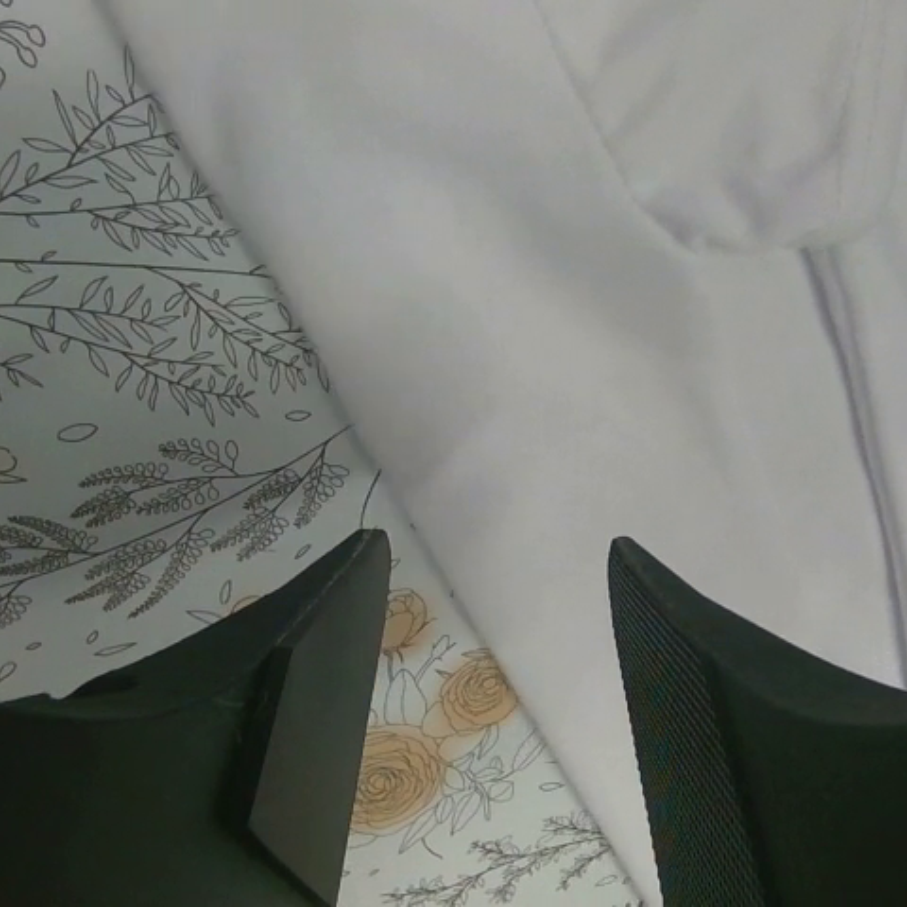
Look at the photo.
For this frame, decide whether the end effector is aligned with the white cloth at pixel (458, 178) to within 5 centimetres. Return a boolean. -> True
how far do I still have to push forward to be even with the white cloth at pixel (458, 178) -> Roughly 7.5 centimetres
